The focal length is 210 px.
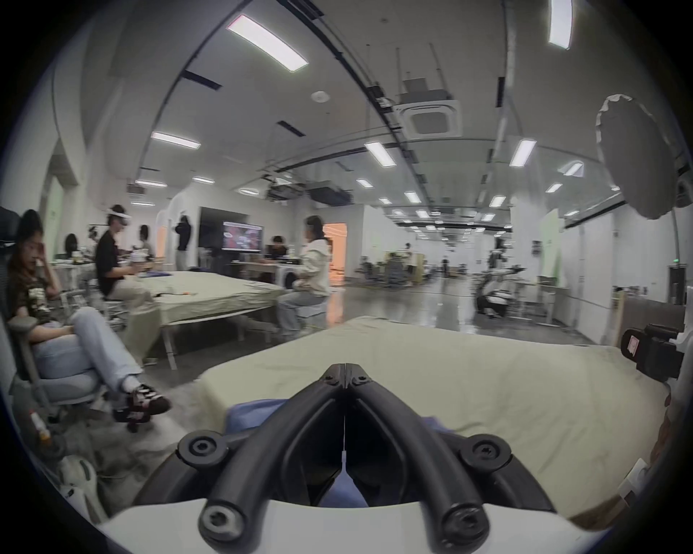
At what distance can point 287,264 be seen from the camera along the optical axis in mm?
2980

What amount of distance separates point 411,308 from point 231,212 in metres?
6.336

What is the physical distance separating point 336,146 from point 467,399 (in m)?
7.722

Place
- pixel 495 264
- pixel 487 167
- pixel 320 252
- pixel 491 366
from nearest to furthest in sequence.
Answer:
pixel 491 366 → pixel 320 252 → pixel 495 264 → pixel 487 167

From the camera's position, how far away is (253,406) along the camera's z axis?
40.6 cm

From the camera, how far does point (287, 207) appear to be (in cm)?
798.9

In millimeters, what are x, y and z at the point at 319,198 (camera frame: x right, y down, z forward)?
(-1036, -3002, 7363)

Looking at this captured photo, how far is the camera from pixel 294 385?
1.821 ft

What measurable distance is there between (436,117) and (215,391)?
12.922ft

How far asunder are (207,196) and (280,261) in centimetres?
481.2

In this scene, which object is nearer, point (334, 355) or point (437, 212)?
point (334, 355)

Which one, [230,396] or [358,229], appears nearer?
[230,396]

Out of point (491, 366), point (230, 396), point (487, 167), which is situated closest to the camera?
point (230, 396)

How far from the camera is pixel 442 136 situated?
2898 mm

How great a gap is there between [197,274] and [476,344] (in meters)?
3.081

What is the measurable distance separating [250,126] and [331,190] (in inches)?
146.34

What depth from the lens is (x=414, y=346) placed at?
36.12 inches

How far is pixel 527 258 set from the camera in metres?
4.401

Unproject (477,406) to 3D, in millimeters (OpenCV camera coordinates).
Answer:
(373, 366, 430)

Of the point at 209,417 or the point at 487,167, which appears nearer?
the point at 209,417

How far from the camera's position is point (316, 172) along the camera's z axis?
25.883ft

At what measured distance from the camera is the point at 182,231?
3.254 m

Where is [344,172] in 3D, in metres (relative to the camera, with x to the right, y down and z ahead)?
(-0.114, -4.924, 8.731)
